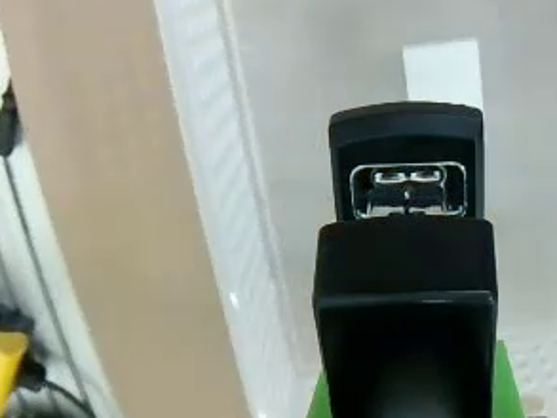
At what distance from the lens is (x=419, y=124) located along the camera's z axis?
0.128 meters

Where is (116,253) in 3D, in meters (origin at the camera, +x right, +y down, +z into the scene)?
(-0.083, 0.023, 0.349)

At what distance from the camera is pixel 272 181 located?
332 mm

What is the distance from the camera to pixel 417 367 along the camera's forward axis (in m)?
0.099

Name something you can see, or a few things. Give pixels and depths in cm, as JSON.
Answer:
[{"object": "small black stapler", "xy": [409, 371], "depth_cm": 9.9}]

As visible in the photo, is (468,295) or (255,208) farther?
(255,208)

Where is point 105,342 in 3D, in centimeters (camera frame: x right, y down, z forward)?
(-9.6, 7.2, 36.8)

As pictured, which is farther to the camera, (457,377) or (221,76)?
(221,76)

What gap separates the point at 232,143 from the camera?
0.301 m

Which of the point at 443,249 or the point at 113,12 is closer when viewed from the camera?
the point at 443,249

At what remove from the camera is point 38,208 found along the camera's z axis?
1.614 ft

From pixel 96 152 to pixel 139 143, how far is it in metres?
0.023

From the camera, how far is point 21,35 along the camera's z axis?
313 mm

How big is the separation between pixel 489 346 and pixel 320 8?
0.767 ft

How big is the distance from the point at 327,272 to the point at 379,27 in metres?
0.228

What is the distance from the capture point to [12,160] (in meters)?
0.479

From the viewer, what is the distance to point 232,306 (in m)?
0.272
